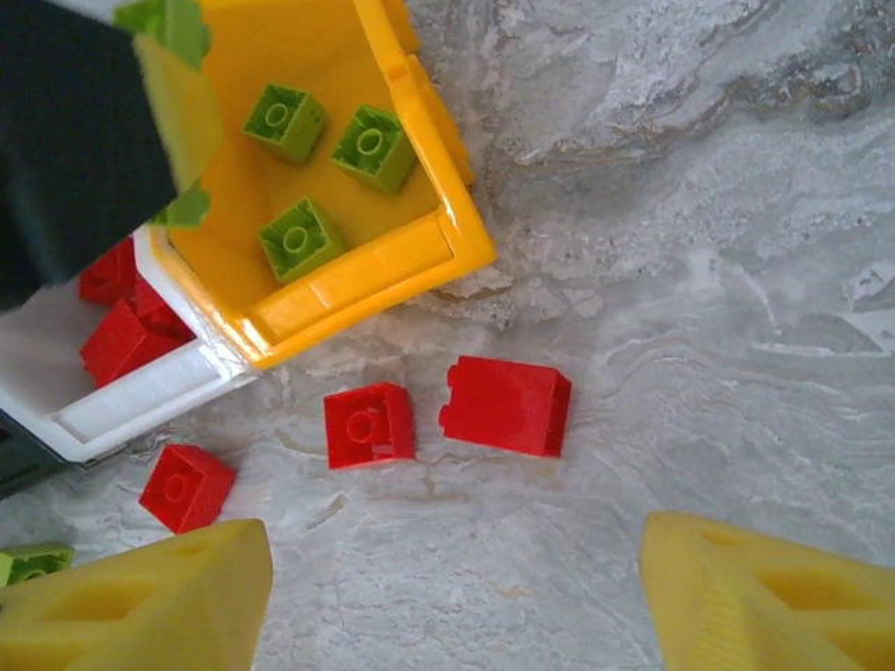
Question: Is the square-set red brick at (371, 418) too wide for gripper fingers that max out at 1.7 centimeters? Reply YES or NO.
Answer: YES.

Question: Assuming the square-set red brick at (371, 418) stays put, should the orange-yellow bin at (343, 52) be carried down or up in the picture to reach it?
Answer: down

